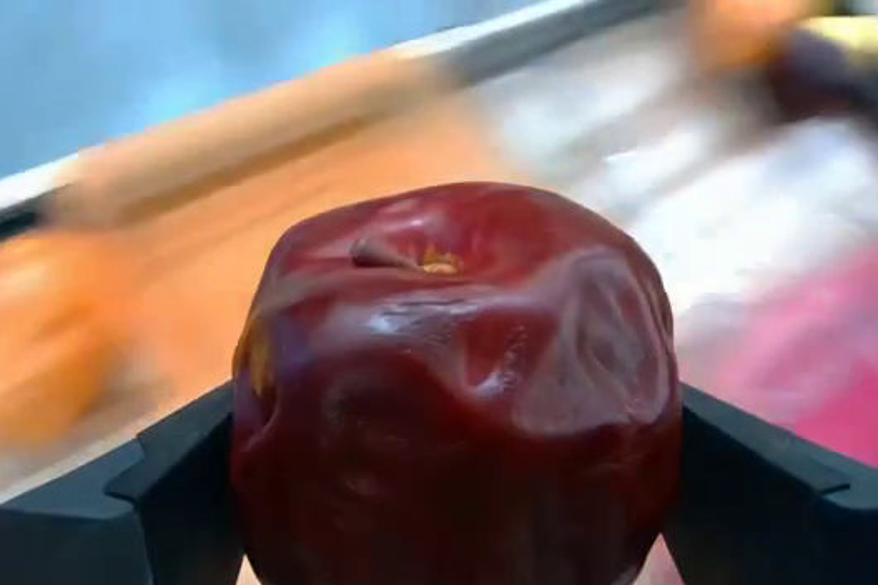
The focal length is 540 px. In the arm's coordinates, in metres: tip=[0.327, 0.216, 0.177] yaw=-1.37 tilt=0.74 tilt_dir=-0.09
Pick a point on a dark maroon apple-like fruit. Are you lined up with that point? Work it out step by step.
Dark maroon apple-like fruit: pixel (456, 399)
Going straight down, the gripper lands at: (450, 397)
Gap right in the image ≈ -0.015 m
Gap up in the image ≈ -0.009 m
Image right, in the arm's axes = (cos(yaw), sin(yaw)) = (cos(-1.37), sin(-1.37)) = (0.199, -0.980)
Image up, in the arm's axes = (-sin(yaw), cos(yaw)) = (0.980, 0.199)
Move = gap right * image right + gap up * image up = -0.015 * (0.199, -0.980) + (-0.009) * (0.980, 0.199) = (-0.012, 0.013) m
Target = tip + move = (0.327, 0.216) + (-0.012, 0.013) = (0.315, 0.229) m
Length of the move = sqrt((-0.012)^2 + 0.013^2) = 0.018 m
Lined up (within 0.02 m)? 0.018 < 0.02, so yes
